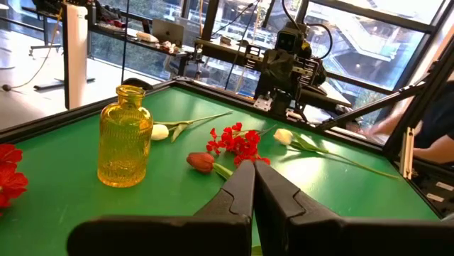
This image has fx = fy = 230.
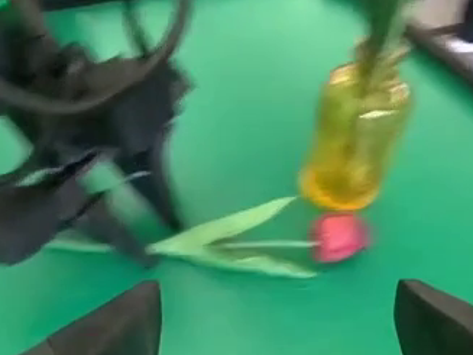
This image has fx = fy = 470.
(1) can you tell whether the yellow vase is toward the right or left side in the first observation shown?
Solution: Left
